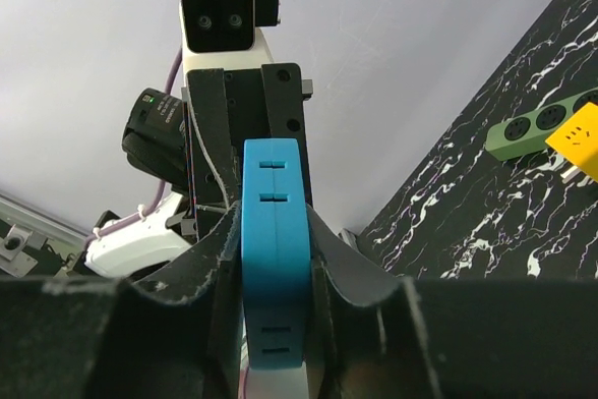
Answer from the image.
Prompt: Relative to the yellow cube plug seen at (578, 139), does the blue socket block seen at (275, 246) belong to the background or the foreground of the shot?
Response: the foreground

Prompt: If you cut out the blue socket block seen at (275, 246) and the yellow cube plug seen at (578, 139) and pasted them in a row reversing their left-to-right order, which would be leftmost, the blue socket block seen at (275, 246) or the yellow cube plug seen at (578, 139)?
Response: the yellow cube plug

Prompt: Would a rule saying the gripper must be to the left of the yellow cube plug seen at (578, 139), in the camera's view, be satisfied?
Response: yes

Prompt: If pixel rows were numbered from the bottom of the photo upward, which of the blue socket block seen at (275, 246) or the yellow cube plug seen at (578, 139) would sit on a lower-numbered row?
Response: the blue socket block

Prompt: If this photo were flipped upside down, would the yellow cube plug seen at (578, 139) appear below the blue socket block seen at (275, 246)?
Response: yes

